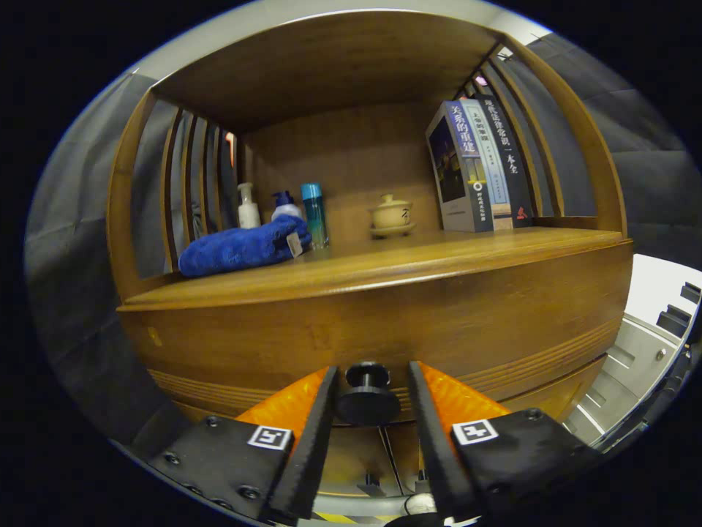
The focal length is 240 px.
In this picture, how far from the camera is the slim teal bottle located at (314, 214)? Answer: 48.7 cm.
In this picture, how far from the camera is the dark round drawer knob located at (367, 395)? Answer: 11.7 cm.
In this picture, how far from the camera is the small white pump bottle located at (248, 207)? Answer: 50.2 cm.
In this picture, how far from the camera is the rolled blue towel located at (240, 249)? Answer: 28.9 cm.
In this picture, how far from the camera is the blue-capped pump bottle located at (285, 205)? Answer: 49.2 cm.
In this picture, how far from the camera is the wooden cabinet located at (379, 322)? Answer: 15.3 cm.
